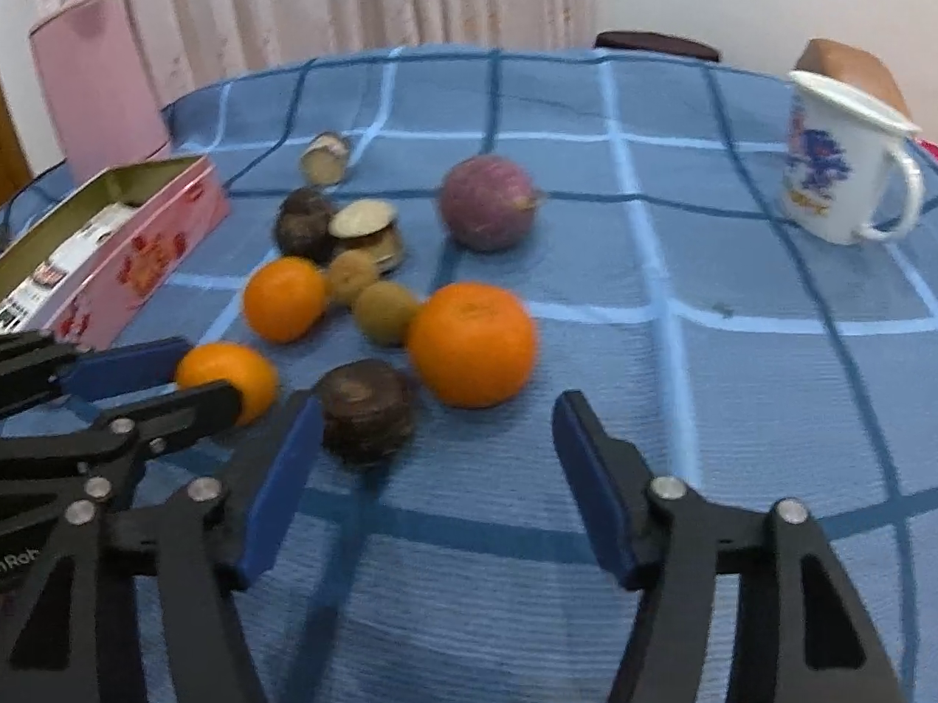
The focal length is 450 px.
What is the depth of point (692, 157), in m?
0.301
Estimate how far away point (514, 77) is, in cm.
38.2
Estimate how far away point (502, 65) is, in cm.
38.8
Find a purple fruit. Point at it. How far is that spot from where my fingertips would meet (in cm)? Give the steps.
Where the fingertips would meet: at (437, 410), depth ≈ 12.9 cm
Purple fruit: at (486, 194), depth ≈ 20.9 cm
Forward = object depth − fingertip depth = 20.9 − 12.9 = 8.0 cm
Right of the fingertips ≈ 2.4 cm
Down from the fingertips ≈ -8.0 cm
Straight-line distance = √(forward² + right² + down²) = √(8.0² + 2.4² + (-8.0)²) = 11.6 cm
